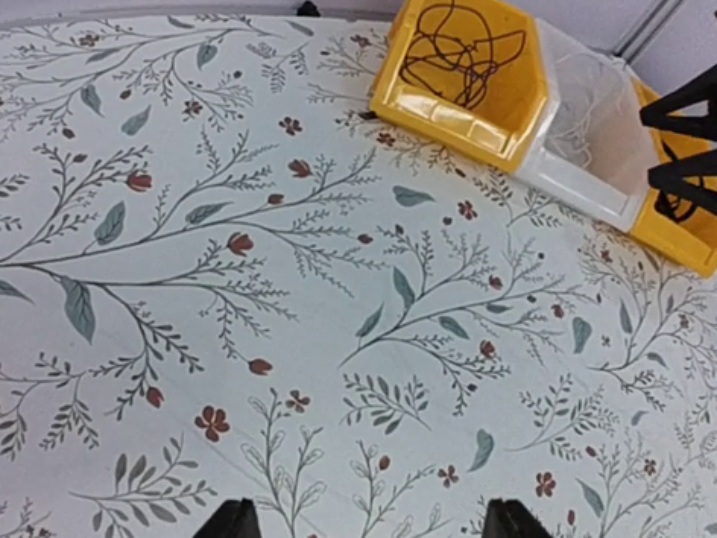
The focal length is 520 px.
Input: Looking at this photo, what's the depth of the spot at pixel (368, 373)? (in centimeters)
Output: 28.3 centimeters or so.
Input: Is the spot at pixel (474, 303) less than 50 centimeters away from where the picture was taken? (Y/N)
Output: Y
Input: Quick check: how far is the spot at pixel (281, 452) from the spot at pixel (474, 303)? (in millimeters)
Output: 161 millimeters
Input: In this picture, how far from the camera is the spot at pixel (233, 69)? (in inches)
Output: 14.4 inches, roughly.
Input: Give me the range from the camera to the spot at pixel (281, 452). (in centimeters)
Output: 24.4 centimeters from the camera.
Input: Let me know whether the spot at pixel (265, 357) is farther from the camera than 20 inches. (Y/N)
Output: N
